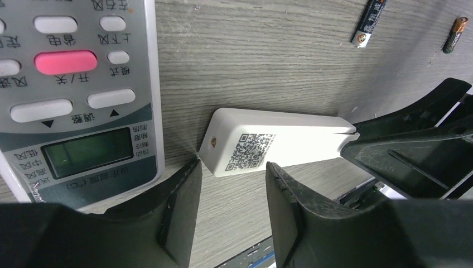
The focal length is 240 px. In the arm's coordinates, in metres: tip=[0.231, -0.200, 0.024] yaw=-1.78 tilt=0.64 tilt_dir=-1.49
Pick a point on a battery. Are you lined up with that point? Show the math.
Battery: at (462, 20)
Where the gripper would land, going straight down: (231, 164)
Gap right in the picture ≈ 0.304 m
Gap up in the picture ≈ 0.038 m
Picture right, in the arm's axes = (cos(yaw), sin(yaw)) = (cos(-1.78), sin(-1.78)) = (-0.208, -0.978)
Picture up, in the arm's axes = (-sin(yaw), cos(yaw)) = (0.978, -0.208)
Move = gap right · picture right + gap up · picture up = 0.304 · (-0.208, -0.978) + 0.038 · (0.978, -0.208) = (-0.026, -0.305) m
New position = tip + move = (0.231, -0.200) + (-0.026, -0.305) = (0.205, -0.505) m
Length of the move = √((-0.026)² + (-0.305)²) = 0.306 m
Lined up (within 0.02 m)? 0.306 ≥ 0.02, so no
